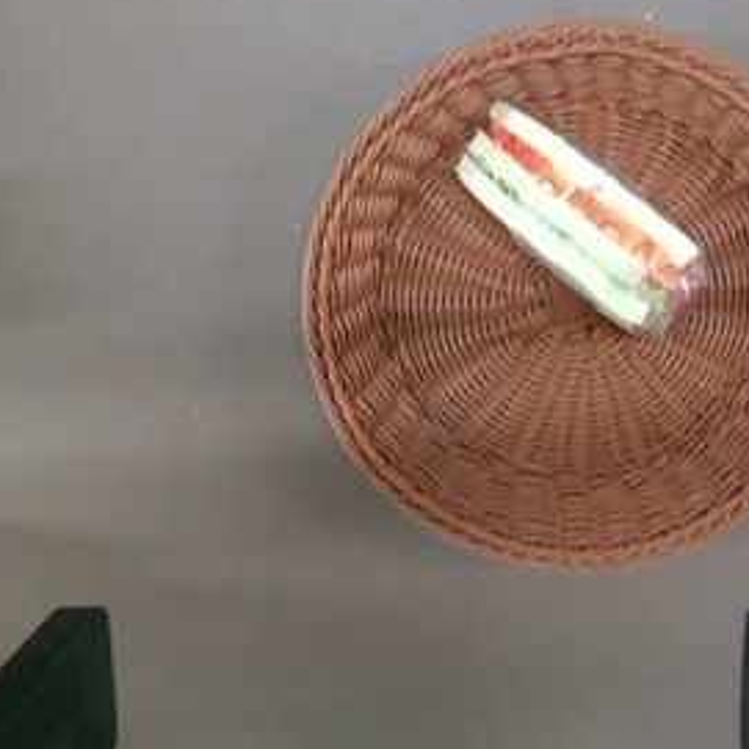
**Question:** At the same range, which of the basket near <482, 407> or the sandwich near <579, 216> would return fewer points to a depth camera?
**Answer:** The sandwich

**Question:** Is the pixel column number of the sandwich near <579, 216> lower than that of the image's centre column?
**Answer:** No

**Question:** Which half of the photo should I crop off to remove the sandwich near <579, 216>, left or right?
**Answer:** Right

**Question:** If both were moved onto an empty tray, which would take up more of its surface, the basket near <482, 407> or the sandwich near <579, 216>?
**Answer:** The basket

